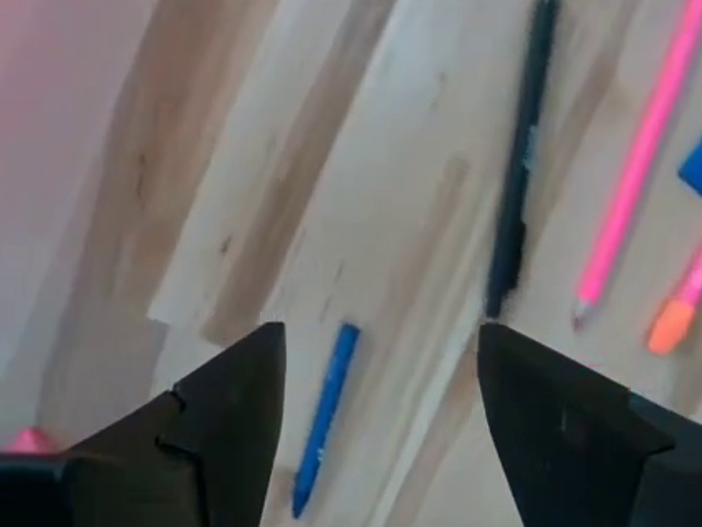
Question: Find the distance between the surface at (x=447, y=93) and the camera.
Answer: Around 8.9 in.

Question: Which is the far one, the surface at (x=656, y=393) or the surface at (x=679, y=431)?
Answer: The surface at (x=656, y=393).

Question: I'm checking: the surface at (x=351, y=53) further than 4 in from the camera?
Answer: Yes.

